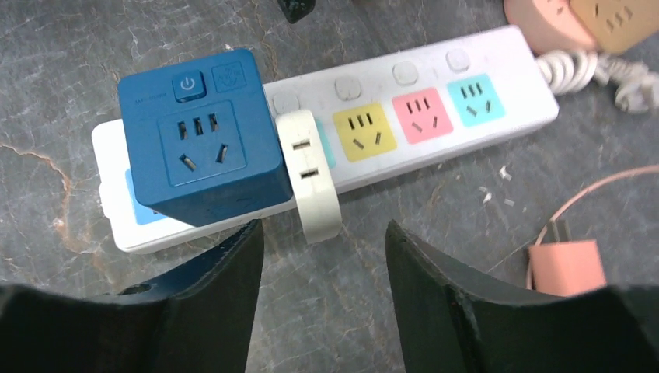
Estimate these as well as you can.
Input: What length does the white plug at (312, 183) have? Answer in a sentence.
Output: That's around 5.7cm.
Input: Give an estimate of the distance between the white power strip at (413, 106) and the pink adapter at (555, 31). Tell me briefly.
Output: About 13.9cm, straight-line.
Input: Tell me the width of the white plug at (312, 183) in the real world. Tell me briefly.
Output: Maybe 1.6cm.
Input: For this photo, is the white plug at (312, 183) or the white power strip at (413, 106) closer to the camera? Answer in a sentence.
Output: The closer one is the white plug.
